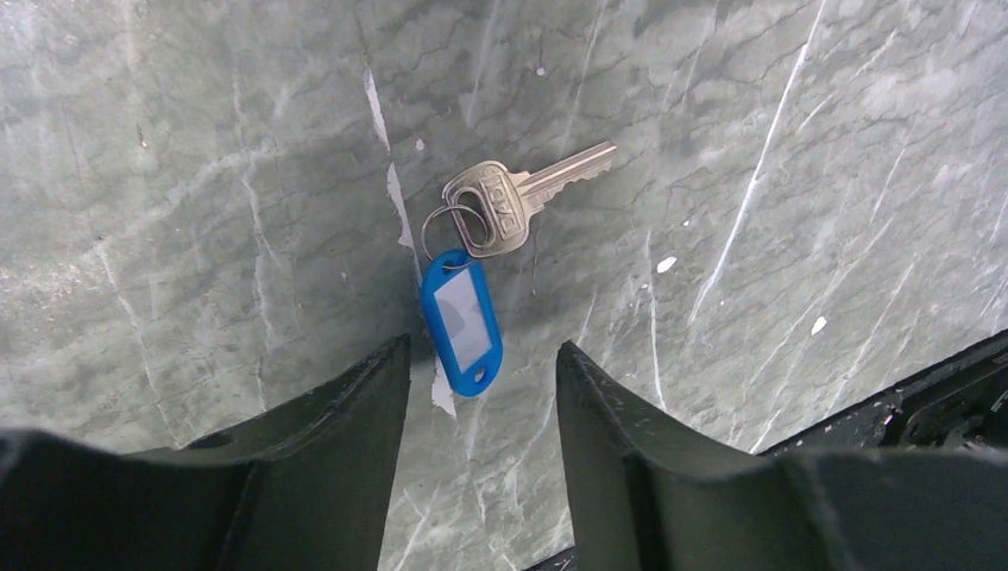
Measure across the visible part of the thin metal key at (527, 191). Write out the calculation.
Actual span ≈ 5.1 cm
Edge pixels: (456, 224), (613, 154)
Span in the image = √((613 - 456)² + (224 - 154)²) = 172 px
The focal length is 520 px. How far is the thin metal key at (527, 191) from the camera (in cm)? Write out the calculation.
Depth = focal length × actual span / span in the image = 520 × 5.1 / 172 = 15.4 cm
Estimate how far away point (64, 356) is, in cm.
11.8
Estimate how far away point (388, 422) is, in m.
0.12
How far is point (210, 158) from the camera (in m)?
0.11
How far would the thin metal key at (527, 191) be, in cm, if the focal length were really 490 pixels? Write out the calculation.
Depth = focal length × actual span / span in the image = 490 × 5.1 / 172 = 14.5 cm
